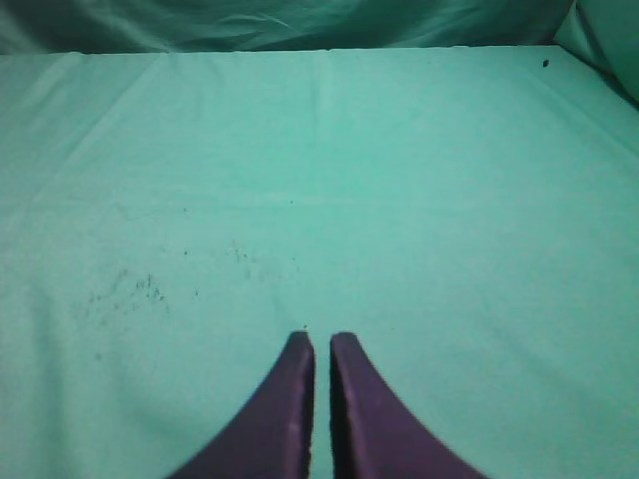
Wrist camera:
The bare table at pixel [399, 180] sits 0.41 metres from the camera.
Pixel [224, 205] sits 0.40 metres from the camera.
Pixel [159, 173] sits 0.44 metres from the camera.
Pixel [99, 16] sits 0.70 metres from the camera.
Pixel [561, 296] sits 0.30 metres from the camera.
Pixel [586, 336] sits 0.28 metres from the camera.
